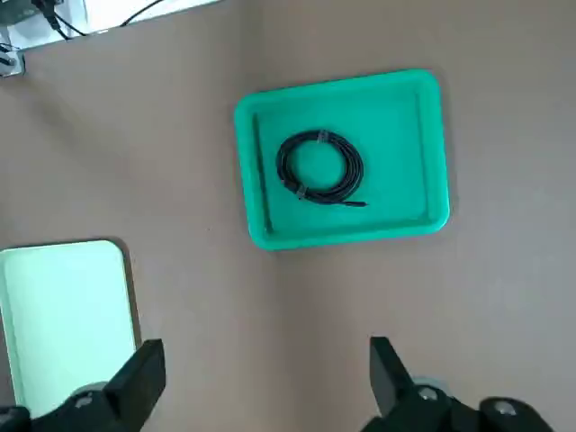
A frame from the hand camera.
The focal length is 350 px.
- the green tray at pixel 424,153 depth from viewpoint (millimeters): 585
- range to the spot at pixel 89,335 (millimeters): 673
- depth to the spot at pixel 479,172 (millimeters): 580
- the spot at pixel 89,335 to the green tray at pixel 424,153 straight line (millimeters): 708
